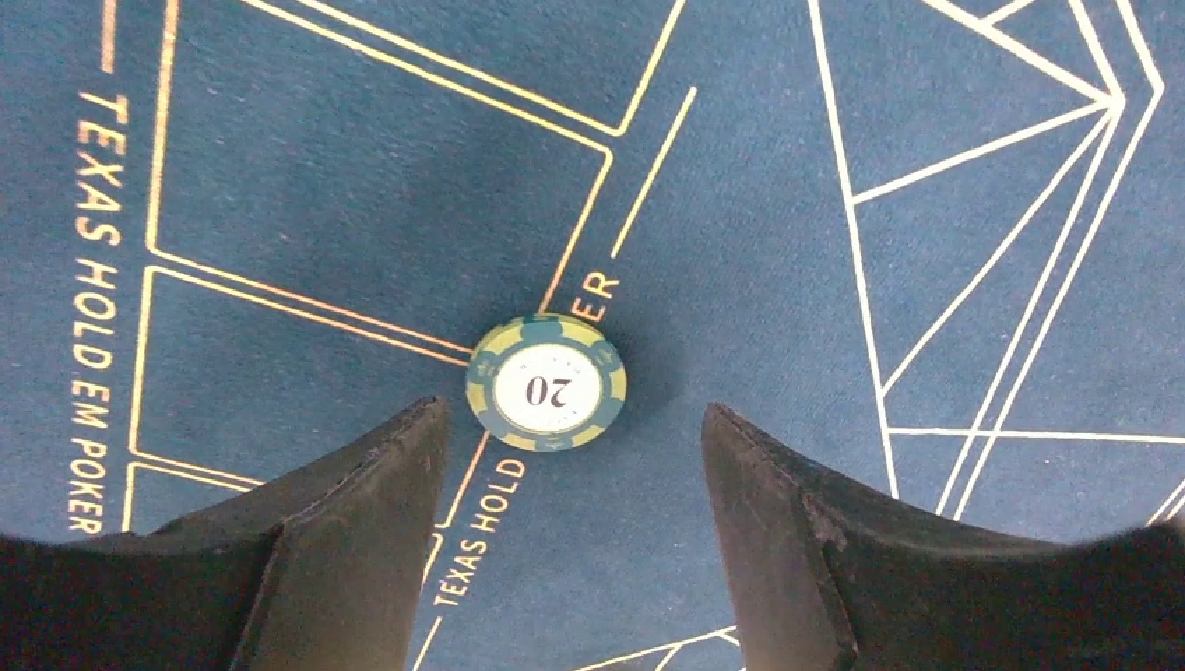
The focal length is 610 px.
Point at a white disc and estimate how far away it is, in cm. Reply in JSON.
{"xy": [549, 378], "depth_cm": 15.2}
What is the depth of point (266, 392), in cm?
15.6
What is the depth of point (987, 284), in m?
0.153
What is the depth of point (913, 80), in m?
0.127
